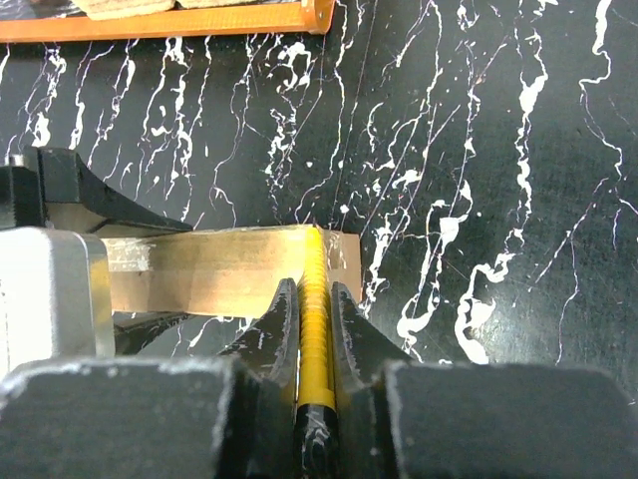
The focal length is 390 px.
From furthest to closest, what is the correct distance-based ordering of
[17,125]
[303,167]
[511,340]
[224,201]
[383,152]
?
[17,125] → [224,201] → [303,167] → [383,152] → [511,340]

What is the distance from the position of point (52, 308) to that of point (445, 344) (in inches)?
9.55

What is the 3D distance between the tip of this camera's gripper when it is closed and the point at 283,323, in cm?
4.8

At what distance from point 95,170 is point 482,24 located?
379 millimetres

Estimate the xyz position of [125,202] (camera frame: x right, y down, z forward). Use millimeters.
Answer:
(-104, -22, 203)

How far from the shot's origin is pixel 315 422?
0.293ft

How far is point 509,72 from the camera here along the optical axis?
27.8cm

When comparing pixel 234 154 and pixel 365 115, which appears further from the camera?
pixel 234 154

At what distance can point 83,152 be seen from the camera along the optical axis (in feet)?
1.324

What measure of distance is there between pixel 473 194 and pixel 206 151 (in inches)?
9.09

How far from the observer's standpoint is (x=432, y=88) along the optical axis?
0.294 meters

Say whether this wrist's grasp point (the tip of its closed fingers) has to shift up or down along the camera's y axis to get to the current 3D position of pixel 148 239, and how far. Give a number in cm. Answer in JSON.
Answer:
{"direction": "up", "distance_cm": 2.2}

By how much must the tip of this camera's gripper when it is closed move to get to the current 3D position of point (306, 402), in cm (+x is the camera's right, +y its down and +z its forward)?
(-0.2, 1.9, -5.5)

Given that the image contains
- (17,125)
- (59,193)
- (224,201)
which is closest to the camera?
(59,193)

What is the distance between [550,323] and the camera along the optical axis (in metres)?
0.255

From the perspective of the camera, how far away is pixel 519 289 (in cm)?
26.3

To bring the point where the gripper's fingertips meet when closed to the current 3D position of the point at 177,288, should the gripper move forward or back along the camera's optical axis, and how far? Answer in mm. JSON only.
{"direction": "forward", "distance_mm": 90}

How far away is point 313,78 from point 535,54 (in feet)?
0.550

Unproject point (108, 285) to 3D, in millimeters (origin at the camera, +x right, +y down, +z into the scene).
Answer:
(-62, 12, 111)

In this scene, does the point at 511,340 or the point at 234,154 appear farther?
the point at 234,154

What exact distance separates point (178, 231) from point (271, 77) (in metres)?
0.172

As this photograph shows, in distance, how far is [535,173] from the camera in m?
0.266

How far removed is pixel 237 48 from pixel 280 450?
365 millimetres

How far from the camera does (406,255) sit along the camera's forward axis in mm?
289

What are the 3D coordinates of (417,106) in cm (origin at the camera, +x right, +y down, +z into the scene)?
(7.2, -10.5, 29.7)

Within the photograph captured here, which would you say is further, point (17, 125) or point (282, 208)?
point (17, 125)

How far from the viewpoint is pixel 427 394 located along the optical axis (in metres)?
0.033
